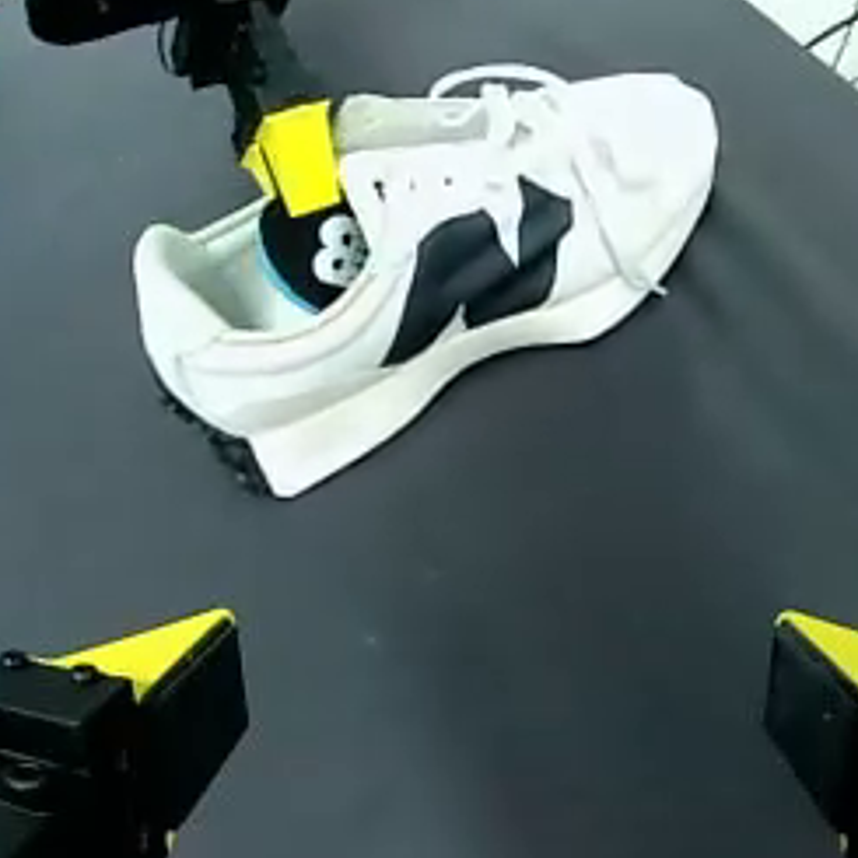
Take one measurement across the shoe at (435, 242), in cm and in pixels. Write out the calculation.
Physical span ≈ 12.2 cm
Opposite edges: (361, 100), (494, 355)
Apparent span = sqrt((494 - 361)^2 + (355 - 100)^2) = 288 px
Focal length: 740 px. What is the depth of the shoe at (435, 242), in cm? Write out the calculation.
Distance = focal length * physical span / apparent span = 740 * 12.2 / 288 = 31.3 cm
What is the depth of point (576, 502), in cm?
29.5
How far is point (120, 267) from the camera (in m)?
0.41
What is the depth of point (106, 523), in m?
0.31
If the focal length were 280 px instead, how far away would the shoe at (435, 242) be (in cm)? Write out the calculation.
Distance = focal length * physical span / apparent span = 280 * 12.2 / 288 = 11.9 cm
